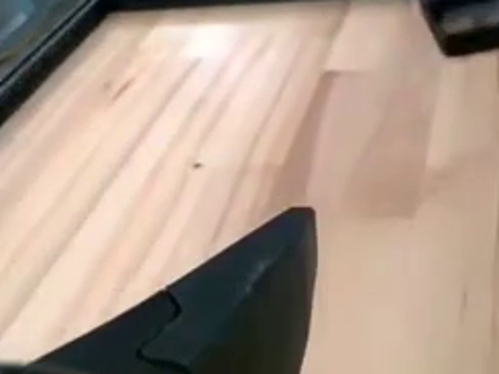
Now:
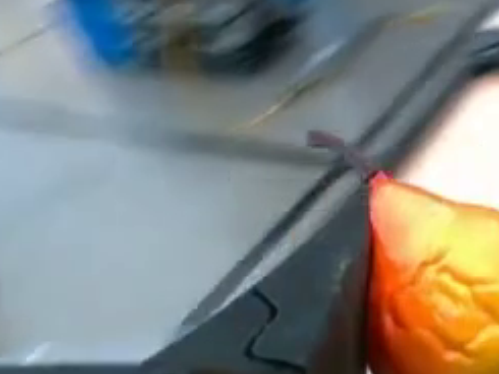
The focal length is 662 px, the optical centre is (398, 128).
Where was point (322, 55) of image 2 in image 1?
[11, 28]
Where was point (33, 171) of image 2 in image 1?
out of view
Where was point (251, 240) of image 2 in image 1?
out of view
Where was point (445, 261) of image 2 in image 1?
moved
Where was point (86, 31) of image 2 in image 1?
out of view
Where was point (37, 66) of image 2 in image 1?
out of view
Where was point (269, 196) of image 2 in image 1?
out of view
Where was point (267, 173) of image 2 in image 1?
out of view
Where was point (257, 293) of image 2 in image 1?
on the gripper
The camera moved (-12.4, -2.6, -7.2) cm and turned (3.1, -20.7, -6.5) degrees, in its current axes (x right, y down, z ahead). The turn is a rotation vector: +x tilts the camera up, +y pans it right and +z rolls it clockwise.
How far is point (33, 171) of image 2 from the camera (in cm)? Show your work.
Same point in image 1: out of view, so can't triangulate
Estimated depth ≈ 288.4 cm
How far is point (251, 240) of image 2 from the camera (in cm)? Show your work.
Same point in image 1: out of view, so can't triangulate
Estimated depth ≈ 210.7 cm
